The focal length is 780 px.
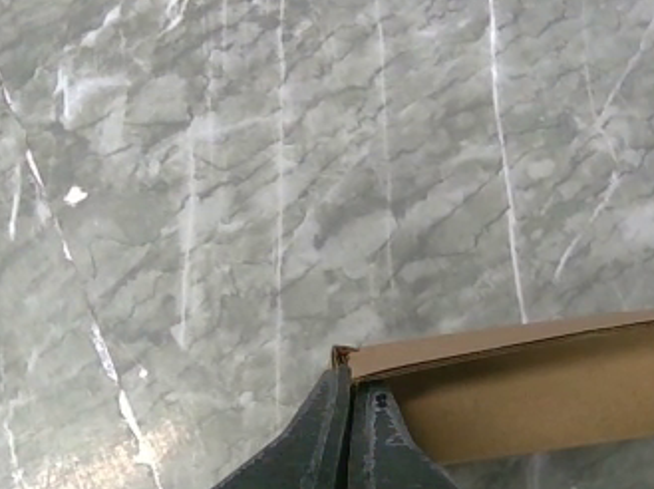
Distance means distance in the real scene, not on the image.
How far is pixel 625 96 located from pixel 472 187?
6.8 centimetres

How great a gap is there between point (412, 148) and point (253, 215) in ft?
0.189

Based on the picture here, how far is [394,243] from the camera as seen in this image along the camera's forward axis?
25.1cm

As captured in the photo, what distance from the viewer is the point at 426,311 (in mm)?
244

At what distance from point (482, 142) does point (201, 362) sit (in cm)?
11.8

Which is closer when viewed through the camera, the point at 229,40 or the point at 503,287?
the point at 503,287

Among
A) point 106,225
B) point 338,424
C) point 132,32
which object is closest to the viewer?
point 338,424

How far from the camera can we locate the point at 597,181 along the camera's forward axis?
0.855 feet

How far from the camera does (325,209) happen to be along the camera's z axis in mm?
254

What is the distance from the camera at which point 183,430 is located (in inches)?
9.07

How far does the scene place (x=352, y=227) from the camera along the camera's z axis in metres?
0.253

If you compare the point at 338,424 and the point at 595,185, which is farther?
the point at 595,185

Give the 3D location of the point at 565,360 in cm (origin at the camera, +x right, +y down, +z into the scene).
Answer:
(4.7, 2.3, 14.8)

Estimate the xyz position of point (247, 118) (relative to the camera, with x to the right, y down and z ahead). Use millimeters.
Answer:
(-26, -41, 264)

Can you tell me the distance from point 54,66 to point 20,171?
0.126 feet

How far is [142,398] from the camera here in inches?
9.18

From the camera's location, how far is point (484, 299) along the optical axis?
0.807 feet

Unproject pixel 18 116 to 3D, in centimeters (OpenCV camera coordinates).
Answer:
(-9.9, -4.1, 26.2)

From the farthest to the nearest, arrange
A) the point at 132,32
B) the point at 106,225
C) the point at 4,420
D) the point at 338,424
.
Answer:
the point at 132,32, the point at 106,225, the point at 4,420, the point at 338,424

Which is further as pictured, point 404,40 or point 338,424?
point 404,40

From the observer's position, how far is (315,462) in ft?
0.318

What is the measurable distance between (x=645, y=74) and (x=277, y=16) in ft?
0.433

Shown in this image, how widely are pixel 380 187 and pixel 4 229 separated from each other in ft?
0.388
